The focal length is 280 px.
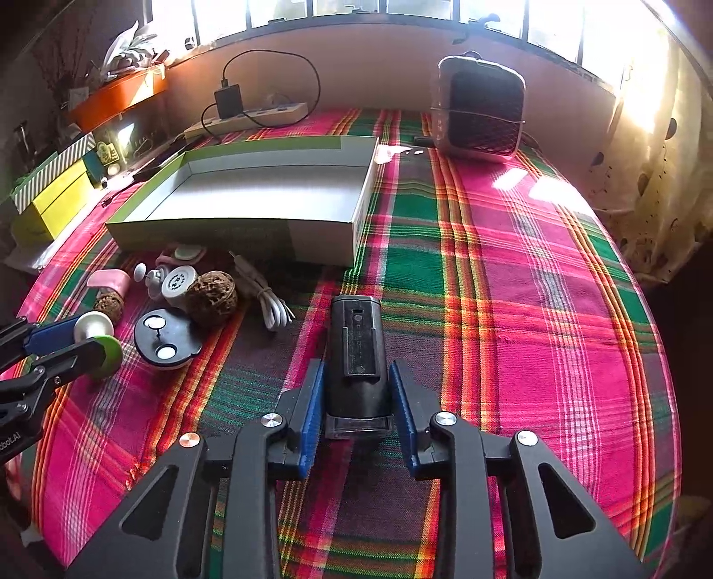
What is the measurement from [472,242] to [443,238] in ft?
0.073

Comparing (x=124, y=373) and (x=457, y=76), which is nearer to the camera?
(x=124, y=373)

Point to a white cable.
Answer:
(267, 307)

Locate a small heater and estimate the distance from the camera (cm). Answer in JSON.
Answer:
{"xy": [481, 111], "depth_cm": 23.0}

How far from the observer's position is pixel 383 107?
1.491 ft

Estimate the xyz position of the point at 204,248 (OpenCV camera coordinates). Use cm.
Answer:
(-9.8, -3.3, 15.8)

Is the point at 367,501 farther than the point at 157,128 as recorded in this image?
No

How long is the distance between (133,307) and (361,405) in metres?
0.181

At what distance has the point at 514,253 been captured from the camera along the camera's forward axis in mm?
179

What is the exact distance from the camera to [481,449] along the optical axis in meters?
0.062

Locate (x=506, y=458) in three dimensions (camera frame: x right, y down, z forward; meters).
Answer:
(0.045, 0.047, 0.062)

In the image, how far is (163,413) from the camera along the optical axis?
0.367 ft

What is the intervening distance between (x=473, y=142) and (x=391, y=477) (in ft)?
1.085

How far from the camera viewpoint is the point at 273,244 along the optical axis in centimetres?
16.5

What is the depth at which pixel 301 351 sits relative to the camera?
0.450 feet

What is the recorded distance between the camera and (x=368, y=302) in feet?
0.432

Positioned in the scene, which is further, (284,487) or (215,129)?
(215,129)

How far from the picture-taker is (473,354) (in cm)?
13.2

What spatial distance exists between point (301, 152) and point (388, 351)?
0.224 metres
